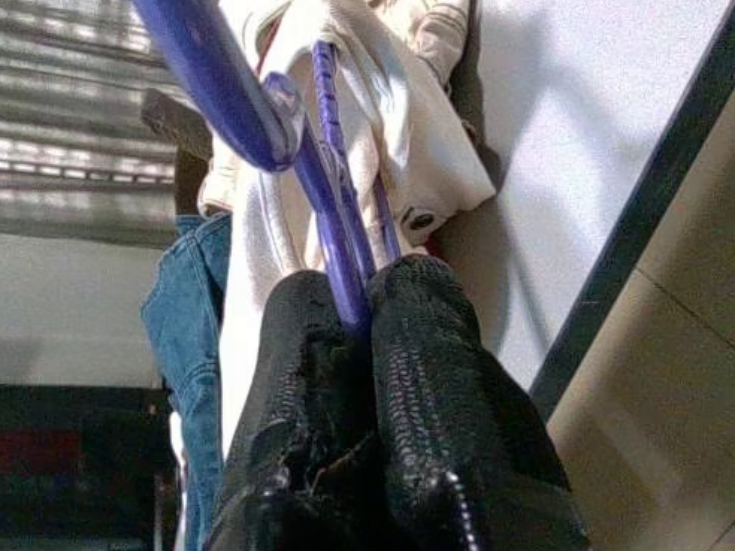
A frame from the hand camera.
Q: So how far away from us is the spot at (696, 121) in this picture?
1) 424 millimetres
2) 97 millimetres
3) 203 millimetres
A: 3
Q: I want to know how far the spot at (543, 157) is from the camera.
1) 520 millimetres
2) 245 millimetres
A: 2
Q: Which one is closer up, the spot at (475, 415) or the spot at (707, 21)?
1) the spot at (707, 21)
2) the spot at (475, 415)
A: 2
